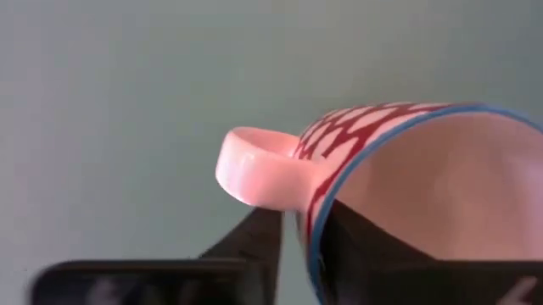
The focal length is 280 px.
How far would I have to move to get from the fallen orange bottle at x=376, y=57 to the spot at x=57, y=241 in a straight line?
I can't answer that: there isn't a fallen orange bottle in the photo.
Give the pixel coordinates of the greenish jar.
I'd need a view that shows the greenish jar, and this one doesn't.
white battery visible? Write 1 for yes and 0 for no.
0
